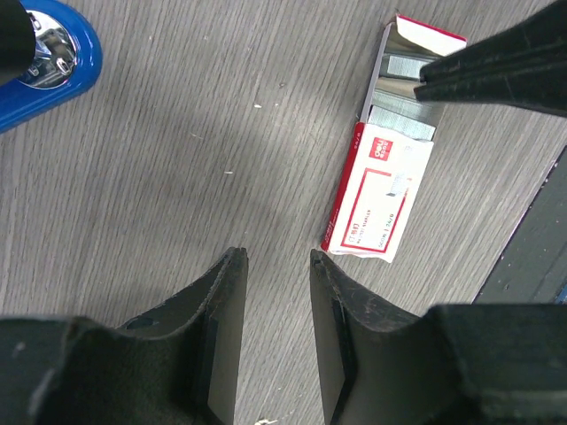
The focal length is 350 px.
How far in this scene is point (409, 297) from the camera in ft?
0.698

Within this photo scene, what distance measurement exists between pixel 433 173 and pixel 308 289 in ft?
0.312

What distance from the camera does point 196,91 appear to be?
0.517ft

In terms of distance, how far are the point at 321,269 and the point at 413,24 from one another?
118 mm

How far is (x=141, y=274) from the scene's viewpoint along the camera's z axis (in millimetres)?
180

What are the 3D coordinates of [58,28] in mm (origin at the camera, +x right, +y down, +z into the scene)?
(-88, -73, 134)

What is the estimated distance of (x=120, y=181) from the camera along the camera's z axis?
0.164 metres

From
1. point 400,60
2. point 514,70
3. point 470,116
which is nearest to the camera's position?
point 514,70

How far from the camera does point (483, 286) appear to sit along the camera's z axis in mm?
220

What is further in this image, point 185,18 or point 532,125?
point 532,125

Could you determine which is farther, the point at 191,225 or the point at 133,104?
the point at 191,225

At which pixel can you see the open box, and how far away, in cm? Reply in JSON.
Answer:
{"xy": [381, 190], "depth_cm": 17.5}

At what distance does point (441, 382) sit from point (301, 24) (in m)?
0.159

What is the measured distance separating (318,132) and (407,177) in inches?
1.99

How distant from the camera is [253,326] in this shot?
7.92 inches

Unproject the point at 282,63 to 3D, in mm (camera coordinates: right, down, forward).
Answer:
(-1, -70, 160)

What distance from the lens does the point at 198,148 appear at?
0.166 m

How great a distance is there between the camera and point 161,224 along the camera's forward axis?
0.174 metres
